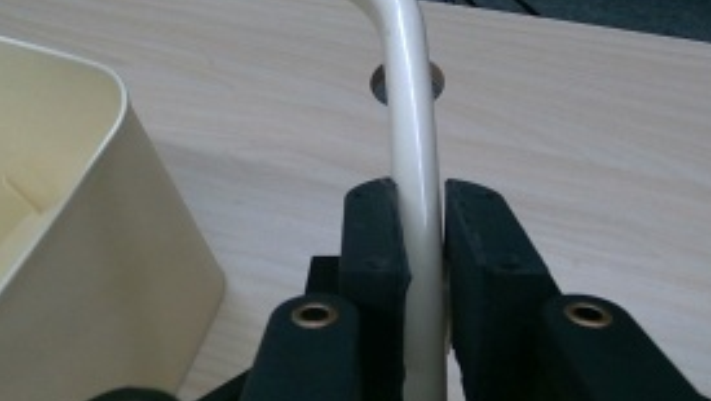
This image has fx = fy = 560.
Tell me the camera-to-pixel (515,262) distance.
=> 7.5 centimeters, roughly.
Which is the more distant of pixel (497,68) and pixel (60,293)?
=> Farther: pixel (497,68)
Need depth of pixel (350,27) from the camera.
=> Estimated at 41.4 centimeters.
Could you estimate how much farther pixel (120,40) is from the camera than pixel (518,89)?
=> 6.2 centimeters more distance.
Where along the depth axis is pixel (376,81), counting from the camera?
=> About 38.6 centimeters.
